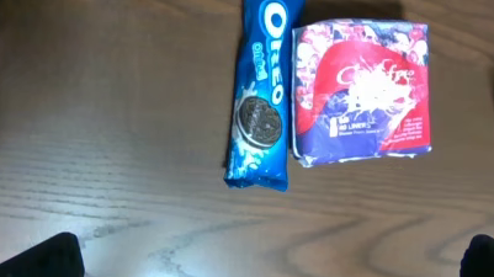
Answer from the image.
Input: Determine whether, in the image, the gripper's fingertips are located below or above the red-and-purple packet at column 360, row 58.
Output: below
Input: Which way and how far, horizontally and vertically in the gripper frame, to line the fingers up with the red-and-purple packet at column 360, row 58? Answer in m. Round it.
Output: right: 0.08 metres, down: 0.03 metres
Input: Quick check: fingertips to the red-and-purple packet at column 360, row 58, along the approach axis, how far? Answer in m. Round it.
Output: 0.25 metres
